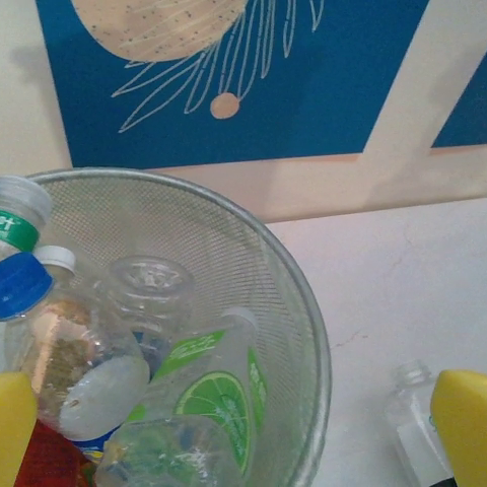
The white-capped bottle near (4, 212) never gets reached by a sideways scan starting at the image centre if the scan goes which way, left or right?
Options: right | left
right
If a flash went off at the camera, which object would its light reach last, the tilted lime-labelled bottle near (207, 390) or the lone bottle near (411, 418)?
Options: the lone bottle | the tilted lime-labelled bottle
the lone bottle
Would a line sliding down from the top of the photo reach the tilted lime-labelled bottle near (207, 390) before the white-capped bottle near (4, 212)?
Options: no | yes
no
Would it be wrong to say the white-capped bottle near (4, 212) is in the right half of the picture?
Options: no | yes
yes
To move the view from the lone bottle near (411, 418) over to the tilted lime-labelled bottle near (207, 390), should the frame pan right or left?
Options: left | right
left
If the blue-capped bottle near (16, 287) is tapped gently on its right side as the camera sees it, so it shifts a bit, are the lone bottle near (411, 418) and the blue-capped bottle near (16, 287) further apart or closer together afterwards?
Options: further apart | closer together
further apart
